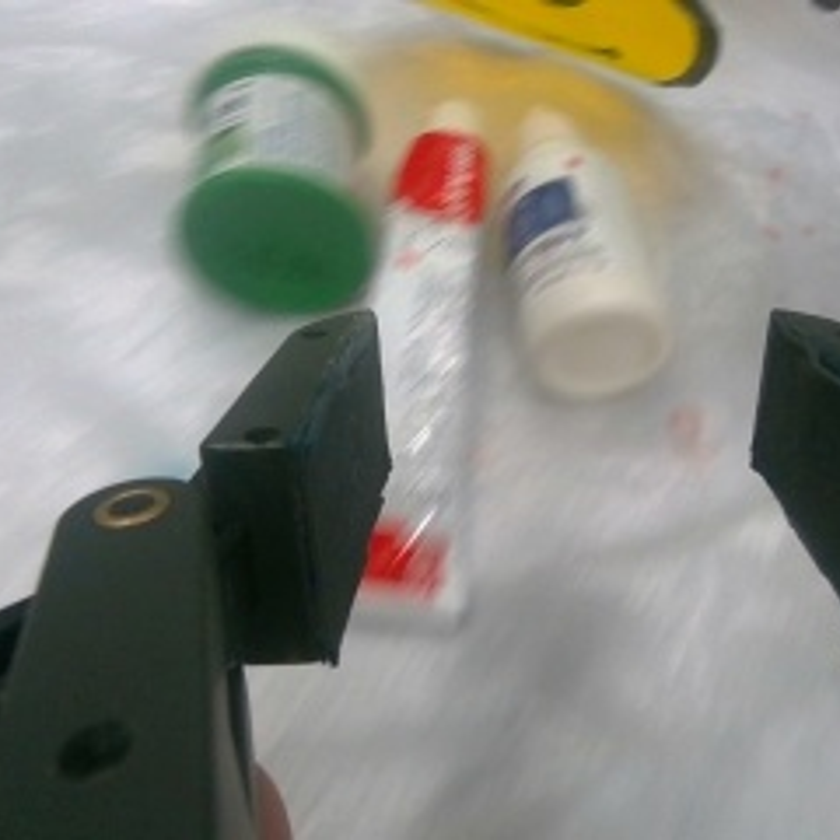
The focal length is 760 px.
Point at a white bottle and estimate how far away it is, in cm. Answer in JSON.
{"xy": [589, 313], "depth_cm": 16.5}
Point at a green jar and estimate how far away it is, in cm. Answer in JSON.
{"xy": [278, 225], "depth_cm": 15.3}
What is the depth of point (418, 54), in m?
0.233
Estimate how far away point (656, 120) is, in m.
0.230
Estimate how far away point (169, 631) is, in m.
0.060
